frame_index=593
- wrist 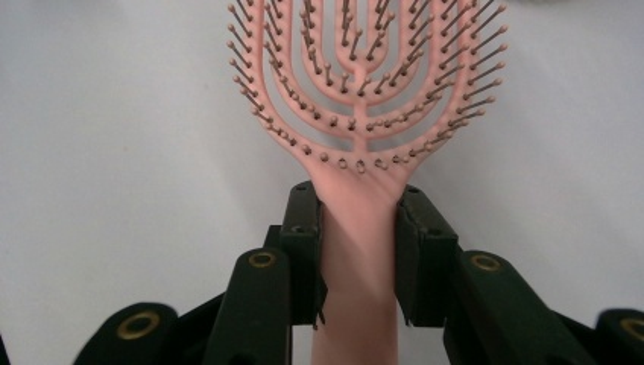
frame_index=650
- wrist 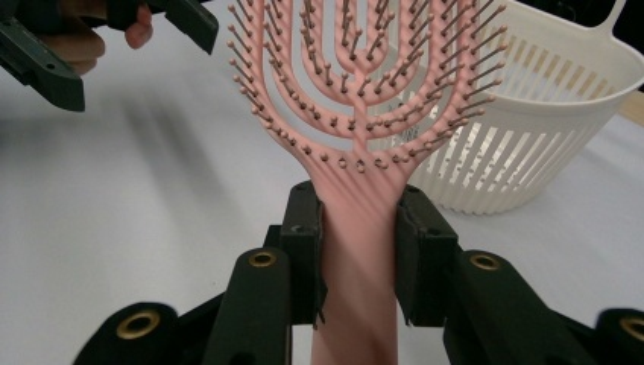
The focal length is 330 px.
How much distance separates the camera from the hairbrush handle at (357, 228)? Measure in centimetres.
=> Roughly 8 cm.
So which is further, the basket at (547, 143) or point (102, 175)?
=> Point (102, 175).
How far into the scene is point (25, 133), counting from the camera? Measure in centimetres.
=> Roughly 30 cm.
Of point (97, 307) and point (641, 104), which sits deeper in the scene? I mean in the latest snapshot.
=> Point (641, 104).
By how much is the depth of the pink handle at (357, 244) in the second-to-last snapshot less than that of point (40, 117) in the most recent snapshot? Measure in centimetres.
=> 23 cm.
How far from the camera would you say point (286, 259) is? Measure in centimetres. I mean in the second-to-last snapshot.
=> Roughly 7 cm.
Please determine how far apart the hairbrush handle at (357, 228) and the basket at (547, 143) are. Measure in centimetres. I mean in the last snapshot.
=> Roughly 15 cm.
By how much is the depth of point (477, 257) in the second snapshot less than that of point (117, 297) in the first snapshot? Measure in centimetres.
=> 8 cm.
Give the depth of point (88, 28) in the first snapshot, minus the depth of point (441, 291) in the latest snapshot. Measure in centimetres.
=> 12 cm.
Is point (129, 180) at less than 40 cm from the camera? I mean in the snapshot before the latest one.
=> Yep.
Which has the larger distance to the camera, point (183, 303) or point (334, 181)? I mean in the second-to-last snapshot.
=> Point (183, 303).
